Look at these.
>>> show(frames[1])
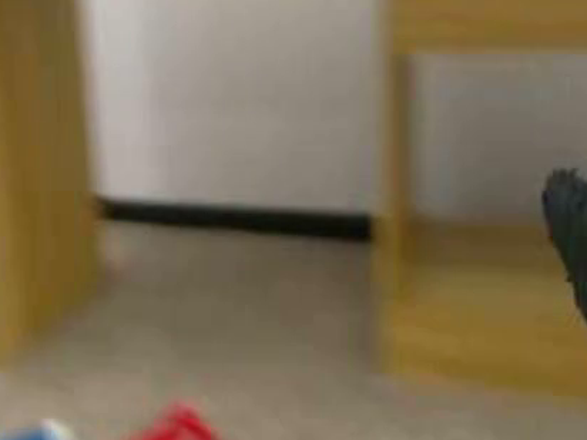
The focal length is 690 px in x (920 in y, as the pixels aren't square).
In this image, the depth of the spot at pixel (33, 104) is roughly 123 cm.
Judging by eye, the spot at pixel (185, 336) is 125 cm from the camera.
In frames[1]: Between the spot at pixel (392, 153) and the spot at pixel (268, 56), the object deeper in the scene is the spot at pixel (268, 56).
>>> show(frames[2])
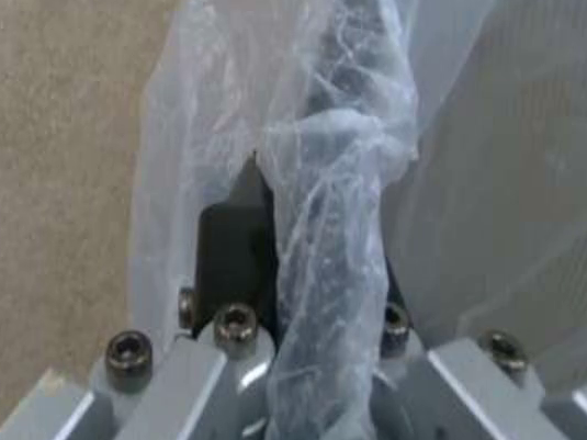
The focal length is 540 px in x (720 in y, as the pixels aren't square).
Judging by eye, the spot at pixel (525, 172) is 23 cm from the camera.
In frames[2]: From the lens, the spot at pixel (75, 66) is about 40 cm away.
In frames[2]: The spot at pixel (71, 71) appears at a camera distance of 40 cm.
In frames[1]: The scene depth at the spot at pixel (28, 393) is 109 cm.
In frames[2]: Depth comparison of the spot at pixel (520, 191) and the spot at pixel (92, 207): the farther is the spot at pixel (92, 207).
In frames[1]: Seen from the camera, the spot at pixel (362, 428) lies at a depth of 101 cm.
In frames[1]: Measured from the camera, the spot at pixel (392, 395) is 108 cm away.
